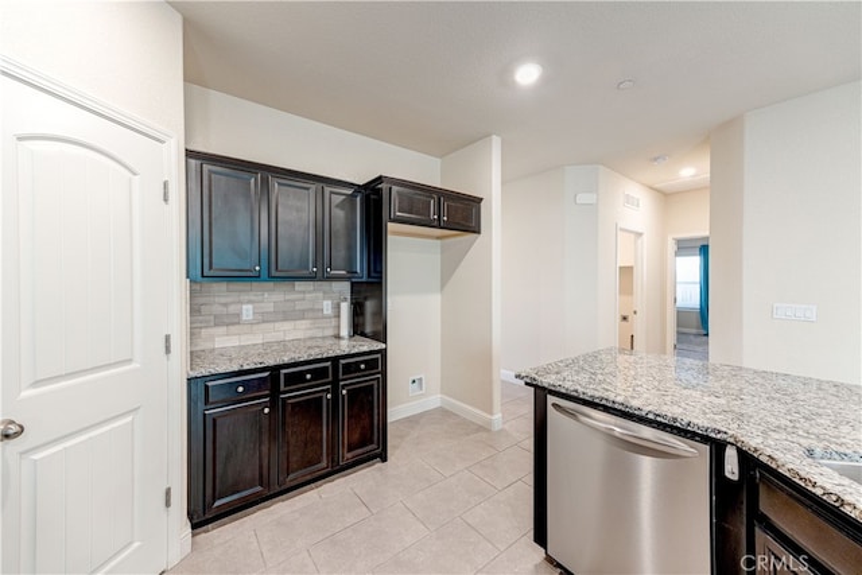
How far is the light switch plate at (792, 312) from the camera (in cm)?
261.9
